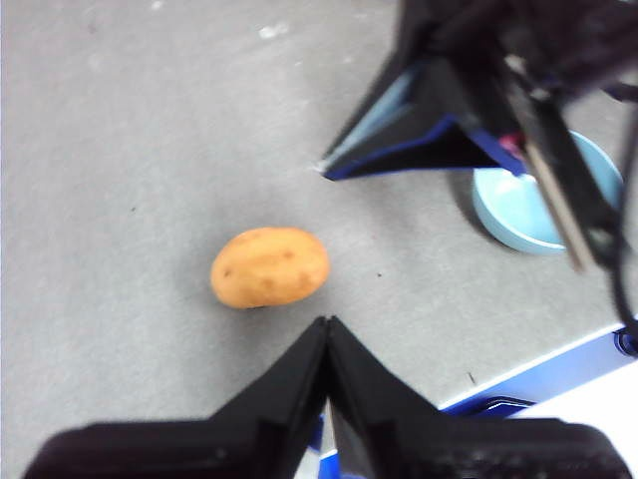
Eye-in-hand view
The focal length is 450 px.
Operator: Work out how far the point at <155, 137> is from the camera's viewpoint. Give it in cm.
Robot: 45.0
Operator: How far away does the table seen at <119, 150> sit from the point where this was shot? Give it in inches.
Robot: 17.5
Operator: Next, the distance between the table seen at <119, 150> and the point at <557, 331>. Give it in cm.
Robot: 43.1
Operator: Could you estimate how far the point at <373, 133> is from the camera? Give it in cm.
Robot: 21.8
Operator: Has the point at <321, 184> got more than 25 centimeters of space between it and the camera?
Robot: Yes
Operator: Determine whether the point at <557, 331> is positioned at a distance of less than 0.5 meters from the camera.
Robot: Yes
